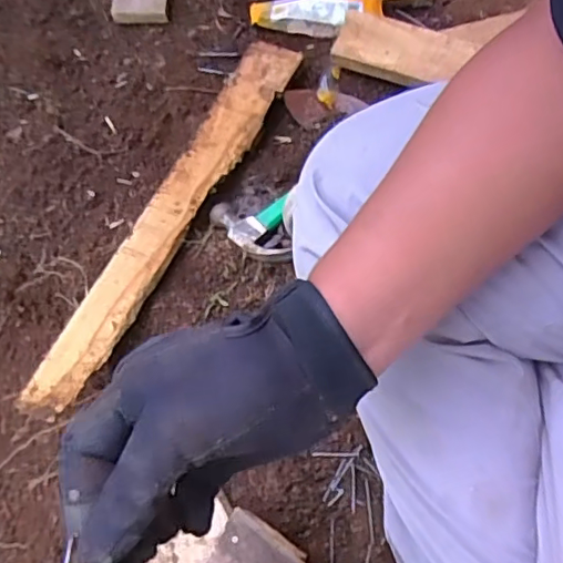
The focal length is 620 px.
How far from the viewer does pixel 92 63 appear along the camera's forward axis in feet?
2.470

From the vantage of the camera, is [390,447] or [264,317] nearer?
[264,317]

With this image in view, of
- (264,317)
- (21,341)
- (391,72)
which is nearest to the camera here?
(264,317)

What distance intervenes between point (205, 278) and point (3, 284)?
25.2 centimetres

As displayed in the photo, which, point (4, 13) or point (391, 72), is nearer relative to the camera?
point (391, 72)

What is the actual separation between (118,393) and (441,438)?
211 mm

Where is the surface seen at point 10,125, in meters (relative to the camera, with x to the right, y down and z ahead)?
(-0.306, -0.180, 0.737)

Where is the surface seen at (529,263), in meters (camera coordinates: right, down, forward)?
(0.156, -0.012, 0.374)

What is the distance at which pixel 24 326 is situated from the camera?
2.437 ft

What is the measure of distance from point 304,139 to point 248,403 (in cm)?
44.8

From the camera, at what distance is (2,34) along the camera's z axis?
0.802 metres

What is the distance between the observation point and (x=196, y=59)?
731 millimetres

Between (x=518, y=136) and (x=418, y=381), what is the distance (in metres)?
0.170

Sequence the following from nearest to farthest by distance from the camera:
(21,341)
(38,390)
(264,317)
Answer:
(264,317)
(38,390)
(21,341)

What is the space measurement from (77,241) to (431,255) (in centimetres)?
45.9

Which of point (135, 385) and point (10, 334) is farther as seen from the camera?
point (10, 334)

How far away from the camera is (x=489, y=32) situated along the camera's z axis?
2.115 feet

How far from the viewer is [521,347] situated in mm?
403

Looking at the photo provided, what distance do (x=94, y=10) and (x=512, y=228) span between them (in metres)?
0.645

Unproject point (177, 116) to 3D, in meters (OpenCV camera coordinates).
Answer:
(-0.115, -0.188, 0.707)

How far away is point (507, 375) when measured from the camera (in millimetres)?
402

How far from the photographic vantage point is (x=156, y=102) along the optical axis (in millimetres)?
712

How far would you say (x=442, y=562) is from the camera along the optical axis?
1.438 ft
